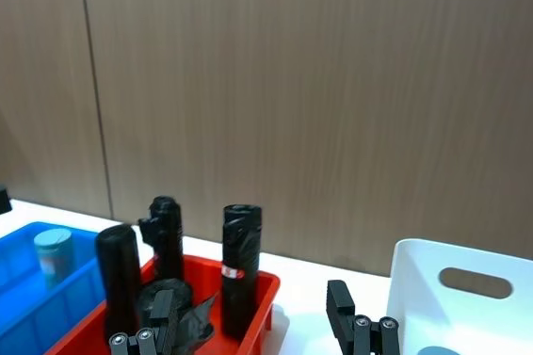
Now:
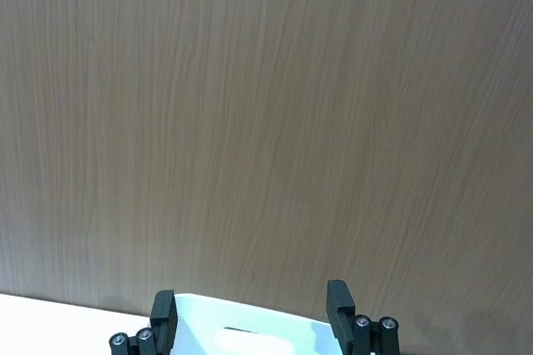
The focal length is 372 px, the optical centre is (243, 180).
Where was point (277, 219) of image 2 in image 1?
[491, 188]
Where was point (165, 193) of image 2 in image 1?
[394, 170]
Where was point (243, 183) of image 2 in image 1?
[461, 158]
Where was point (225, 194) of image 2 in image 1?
[445, 168]
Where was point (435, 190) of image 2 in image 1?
out of view
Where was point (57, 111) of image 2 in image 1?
[317, 114]
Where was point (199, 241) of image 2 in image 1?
[419, 209]
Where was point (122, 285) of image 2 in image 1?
[351, 247]
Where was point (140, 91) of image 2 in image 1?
[381, 94]
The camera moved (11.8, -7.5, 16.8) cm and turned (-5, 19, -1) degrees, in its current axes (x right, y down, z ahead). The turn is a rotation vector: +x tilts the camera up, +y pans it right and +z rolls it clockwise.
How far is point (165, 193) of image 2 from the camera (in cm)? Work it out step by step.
Same point in image 1: (394, 170)
Lens distortion: small
Without the rotation = (394, 170) rotated by (5, -19, 1) degrees = (264, 140)
Shift in x = 264 - 165 = 99 px
Pixels from centre = 264 - 243 = 21 px
Depth = (focal length * move right - pixels from centre * move ahead) / shift = (372 * 11.8 - 21 * 16.8) / 99 = (4389.6 - 352.8) / 99 = 4036.8 / 99 = 40.8 cm
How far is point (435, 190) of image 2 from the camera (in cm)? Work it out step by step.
Same point in image 1: out of view, so can't triangulate
Depth by eye ≈ 38.1 cm
